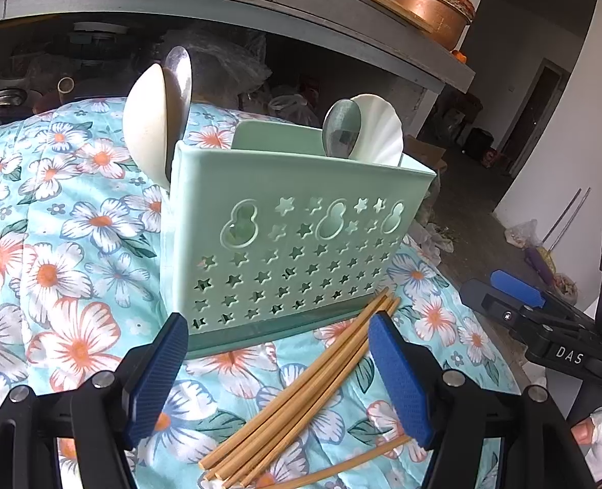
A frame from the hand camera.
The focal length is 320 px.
Q: From the camera's point of view, is the spot at pixel 435,240 more than 300 centimetres away? (yes/no)
A: no
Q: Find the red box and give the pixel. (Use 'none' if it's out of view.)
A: none
Q: Where in the image do you see the mint green perforated utensil basket, and how far from the camera (in centimeters)? (Use 'none' if it's out of view.)
A: 292,240, 17.8 centimetres
Q: Guess how far the floral cloth at 37,271 is from the lens. Report lengths in centimeters. Just the number. (Use 'none' if it's out of view.)
A: 16.7
